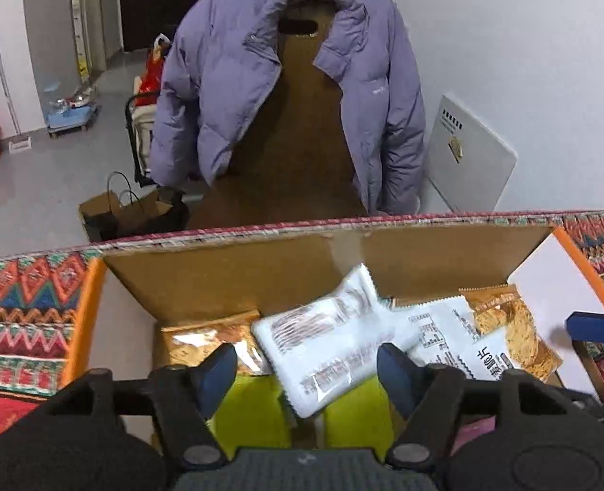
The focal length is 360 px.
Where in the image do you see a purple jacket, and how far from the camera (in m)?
(235, 87), 0.737 m

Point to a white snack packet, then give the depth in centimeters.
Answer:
(335, 350), 18.4 centimeters

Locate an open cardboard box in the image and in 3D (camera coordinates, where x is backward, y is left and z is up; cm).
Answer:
[225, 269], at (-20.2, 4.4, -1.3)

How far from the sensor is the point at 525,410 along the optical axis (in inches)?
2.96

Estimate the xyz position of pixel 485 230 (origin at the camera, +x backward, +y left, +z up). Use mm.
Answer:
(-226, -127, 12)

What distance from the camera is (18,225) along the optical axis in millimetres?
1344

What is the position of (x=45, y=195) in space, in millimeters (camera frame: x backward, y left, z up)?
(-1501, 1335, 274)

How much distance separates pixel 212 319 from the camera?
0.225 meters

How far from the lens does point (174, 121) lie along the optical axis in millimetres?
857

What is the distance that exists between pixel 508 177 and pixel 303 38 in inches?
25.74

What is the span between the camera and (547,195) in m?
0.746

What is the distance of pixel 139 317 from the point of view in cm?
20.0

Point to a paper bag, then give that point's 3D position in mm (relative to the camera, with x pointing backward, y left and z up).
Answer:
(129, 216), at (-948, 498, 88)

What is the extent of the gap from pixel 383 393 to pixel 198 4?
866 mm

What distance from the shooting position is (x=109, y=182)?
1592 mm

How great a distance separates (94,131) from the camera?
196.2cm

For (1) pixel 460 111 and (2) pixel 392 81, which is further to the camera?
(1) pixel 460 111

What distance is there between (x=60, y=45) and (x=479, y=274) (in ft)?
9.741

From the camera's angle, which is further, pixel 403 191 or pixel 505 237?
pixel 403 191

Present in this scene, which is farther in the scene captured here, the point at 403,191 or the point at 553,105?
the point at 403,191

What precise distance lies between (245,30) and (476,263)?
0.688 metres
